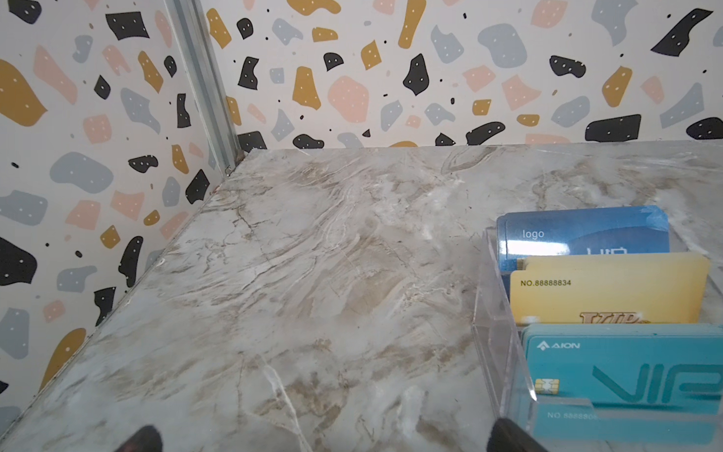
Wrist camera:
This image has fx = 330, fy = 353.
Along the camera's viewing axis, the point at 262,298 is 26.7 centimeters out.
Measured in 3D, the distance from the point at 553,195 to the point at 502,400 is 24.1 centimeters.
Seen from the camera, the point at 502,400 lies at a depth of 18.2 centimeters.
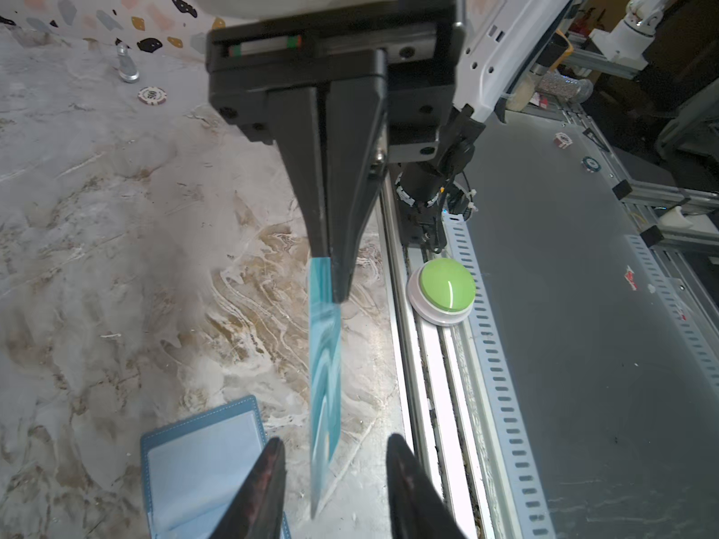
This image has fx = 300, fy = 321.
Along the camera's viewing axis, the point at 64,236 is 32.2 centimeters out.
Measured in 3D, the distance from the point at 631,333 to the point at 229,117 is 59.8 centimeters.
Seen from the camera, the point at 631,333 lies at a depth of 48.3 centimeters.
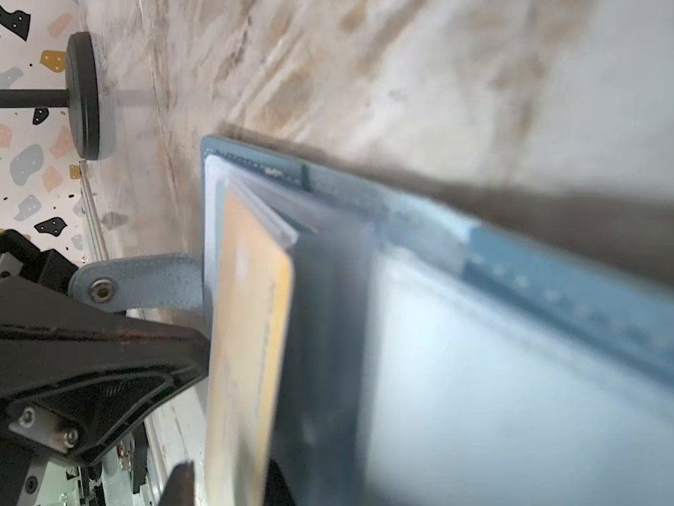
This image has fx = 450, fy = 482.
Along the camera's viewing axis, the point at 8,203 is 52.9 centimeters out.
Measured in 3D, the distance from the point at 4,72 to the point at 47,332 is 49.8 centimeters.
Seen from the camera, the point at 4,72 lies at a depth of 45.1 centimeters.
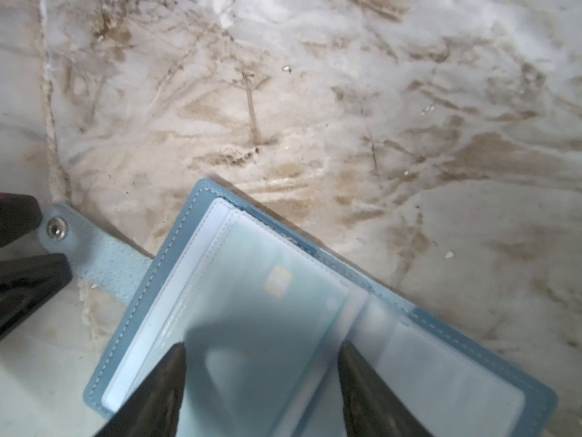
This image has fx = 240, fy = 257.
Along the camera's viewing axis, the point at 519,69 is 11.7 centimeters out.
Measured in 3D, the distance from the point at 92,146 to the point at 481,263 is 17.8 centimeters.
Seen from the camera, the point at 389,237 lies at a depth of 10.9 centimeters.
